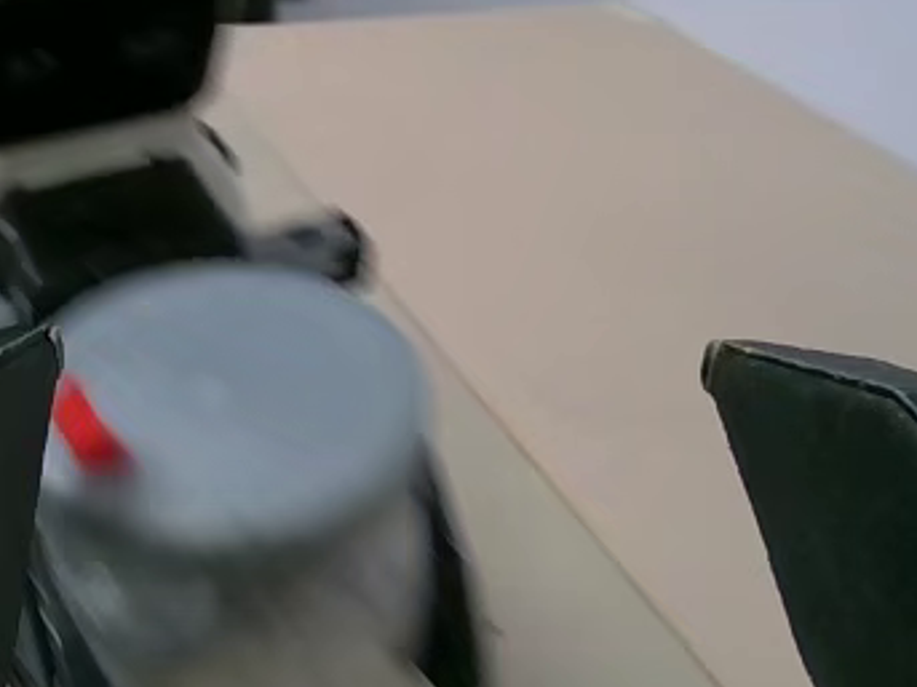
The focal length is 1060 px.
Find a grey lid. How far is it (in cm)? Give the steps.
Pixel: (263, 396)
Edge pixels: (86, 396), (421, 433)
Apparent span = √((421 - 86)² + (433 - 396)²) = 337 px
True span ≈ 3.8 cm
Distance = focal length × true span / apparent span = 1060 × 3.8 / 337 = 12.0 cm
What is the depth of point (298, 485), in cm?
11.1
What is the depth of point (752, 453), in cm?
9.5
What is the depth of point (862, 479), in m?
0.08
